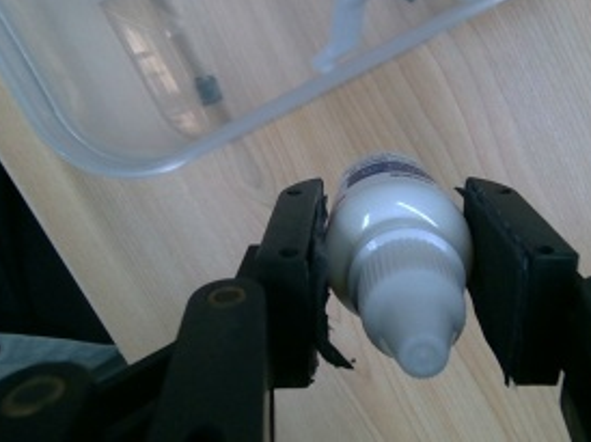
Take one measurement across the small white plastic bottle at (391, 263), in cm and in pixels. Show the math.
Actual span ≈ 2.5 cm
Edges: (329, 258), (466, 271)
Apparent span = sqrt((466 - 329)^2 + (271 - 258)^2) = 138 px
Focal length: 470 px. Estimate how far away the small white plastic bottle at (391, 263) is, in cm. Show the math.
Depth = focal length * actual span / apparent span = 470 * 2.5 / 138 = 8.5 cm
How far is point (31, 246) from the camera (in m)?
0.317
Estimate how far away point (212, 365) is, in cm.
5.5
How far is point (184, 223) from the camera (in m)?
0.258
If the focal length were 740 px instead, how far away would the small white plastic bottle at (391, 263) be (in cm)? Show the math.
Depth = focal length * actual span / apparent span = 740 * 2.5 / 138 = 13.4 cm
